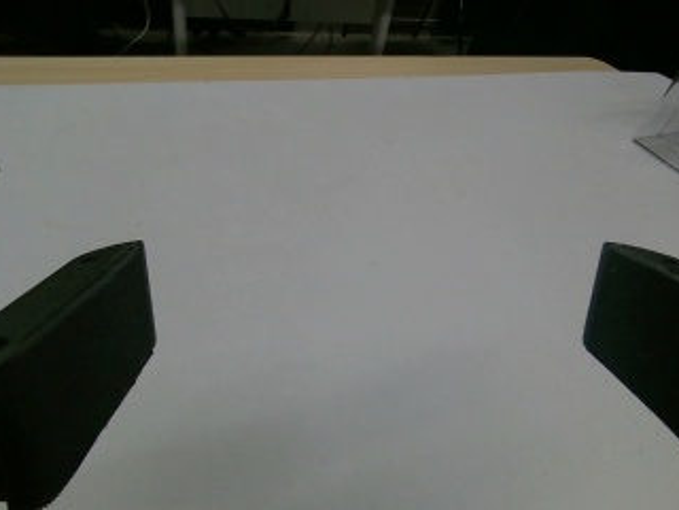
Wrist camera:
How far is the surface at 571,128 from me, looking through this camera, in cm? 44.0 centimetres
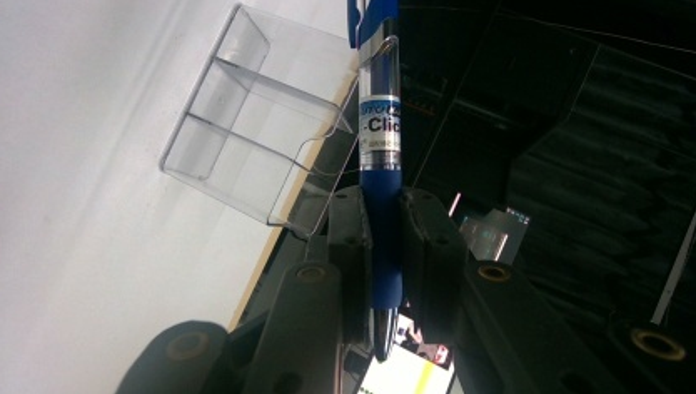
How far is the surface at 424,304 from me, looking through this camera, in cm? 7.9 centimetres
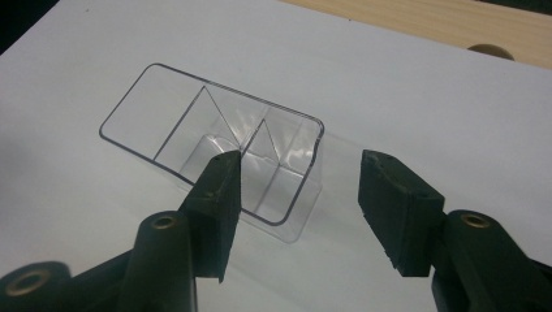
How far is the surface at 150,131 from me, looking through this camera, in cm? 29.5 centimetres
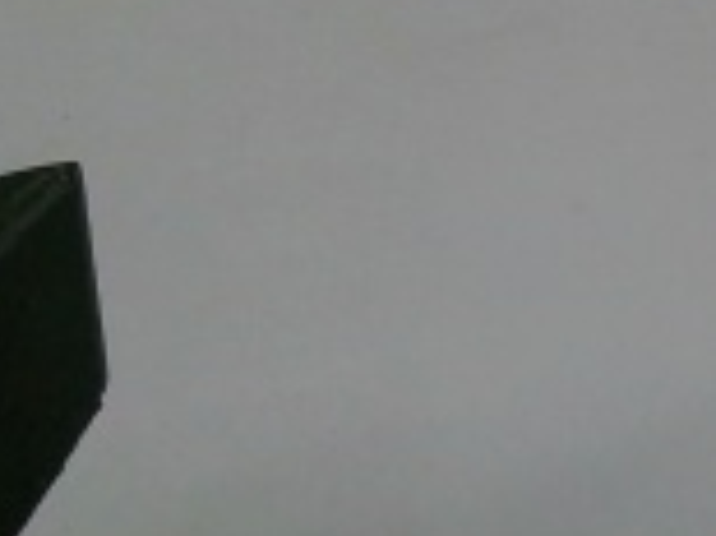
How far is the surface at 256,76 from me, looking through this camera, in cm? 28.5 centimetres
